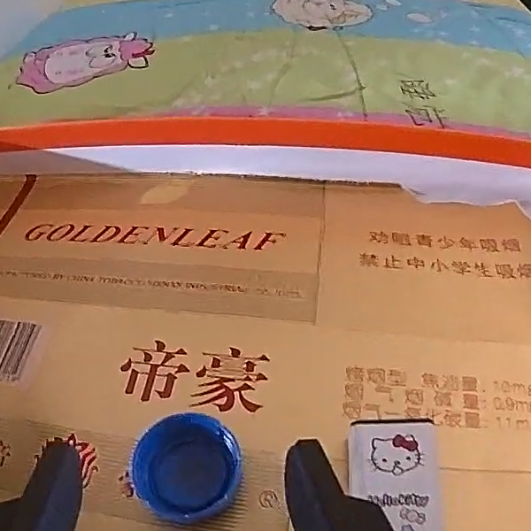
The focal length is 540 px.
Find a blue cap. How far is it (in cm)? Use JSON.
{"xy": [185, 468], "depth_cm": 15.2}
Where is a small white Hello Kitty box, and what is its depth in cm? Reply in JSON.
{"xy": [392, 452], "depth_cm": 13.9}
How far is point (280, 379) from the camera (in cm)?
17.2
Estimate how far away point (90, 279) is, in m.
0.214
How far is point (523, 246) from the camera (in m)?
0.192
